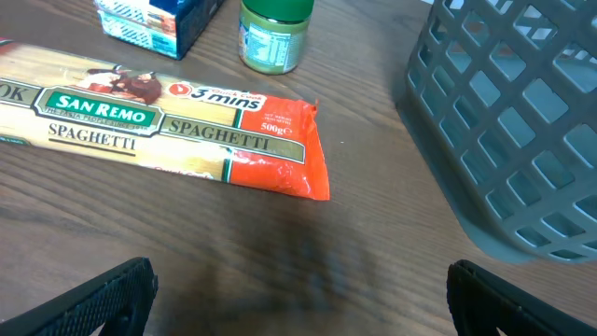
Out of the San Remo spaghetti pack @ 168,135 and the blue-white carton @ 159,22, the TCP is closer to the San Remo spaghetti pack.
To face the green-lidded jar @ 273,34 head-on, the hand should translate 0.025 m left and 0.061 m up.
